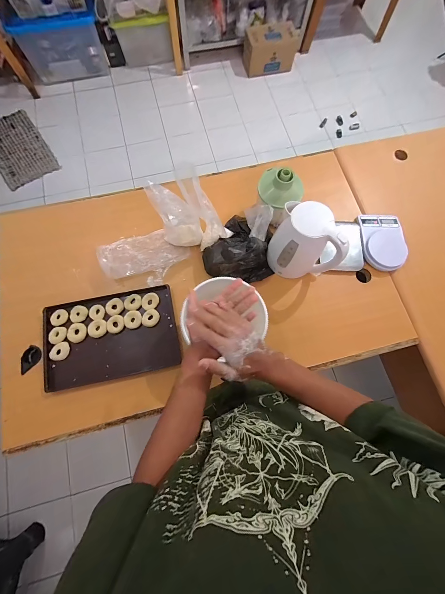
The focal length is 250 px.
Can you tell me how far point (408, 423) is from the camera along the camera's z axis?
31.8 centimetres

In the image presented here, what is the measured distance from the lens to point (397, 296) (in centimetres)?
77.1

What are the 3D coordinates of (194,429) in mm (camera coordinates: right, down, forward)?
(-45, 216, 402)

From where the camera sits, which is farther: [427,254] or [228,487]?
[427,254]

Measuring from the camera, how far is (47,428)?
656 mm

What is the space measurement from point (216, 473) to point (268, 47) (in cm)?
242.6

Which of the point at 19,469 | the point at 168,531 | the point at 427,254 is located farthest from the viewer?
the point at 19,469

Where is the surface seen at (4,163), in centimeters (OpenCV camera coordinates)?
(-144.2, -88.2, 163.2)

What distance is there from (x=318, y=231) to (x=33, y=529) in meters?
1.68

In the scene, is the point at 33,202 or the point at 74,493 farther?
the point at 33,202

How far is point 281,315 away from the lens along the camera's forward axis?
755 mm

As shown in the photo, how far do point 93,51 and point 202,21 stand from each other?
2.591 ft

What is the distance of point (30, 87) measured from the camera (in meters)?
1.73

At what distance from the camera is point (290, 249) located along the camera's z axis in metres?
0.65

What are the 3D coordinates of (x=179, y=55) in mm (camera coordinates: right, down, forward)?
(-304, -1716, 1753)

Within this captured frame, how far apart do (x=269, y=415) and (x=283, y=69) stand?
245.5 centimetres

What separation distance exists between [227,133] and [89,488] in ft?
7.51

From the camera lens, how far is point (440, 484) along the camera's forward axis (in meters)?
0.24

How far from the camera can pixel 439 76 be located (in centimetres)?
185.7

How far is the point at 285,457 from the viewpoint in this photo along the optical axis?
298 millimetres

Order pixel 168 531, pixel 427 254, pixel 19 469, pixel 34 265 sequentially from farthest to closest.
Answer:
pixel 19 469 → pixel 427 254 → pixel 34 265 → pixel 168 531

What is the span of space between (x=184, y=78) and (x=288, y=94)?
2.609 ft

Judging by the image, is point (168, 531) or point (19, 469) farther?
point (19, 469)
